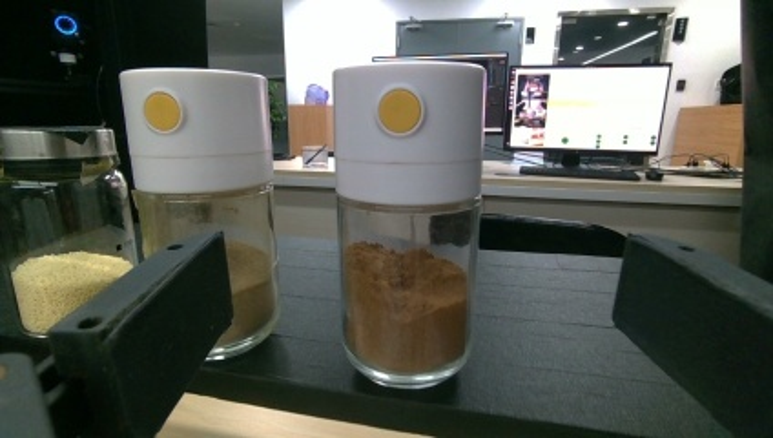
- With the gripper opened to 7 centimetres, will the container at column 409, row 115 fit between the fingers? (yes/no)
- Yes.
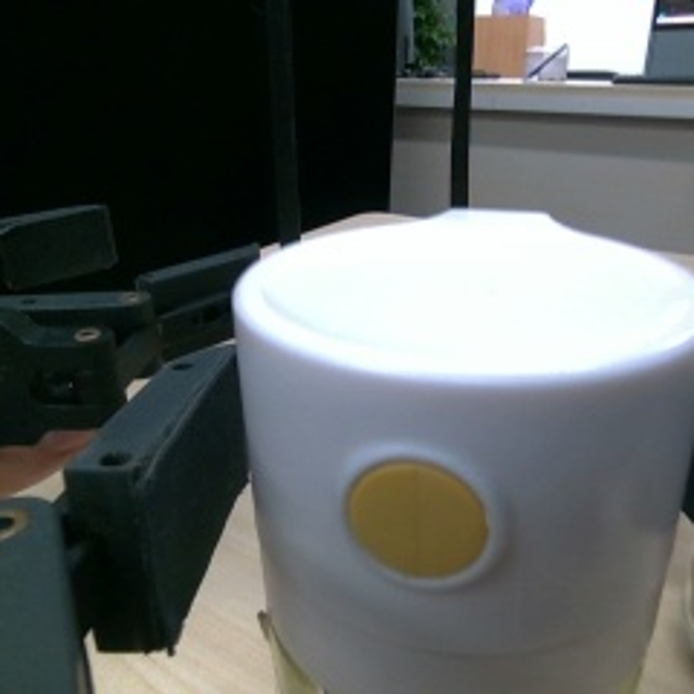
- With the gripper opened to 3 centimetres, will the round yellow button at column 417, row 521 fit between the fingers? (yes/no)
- Yes.
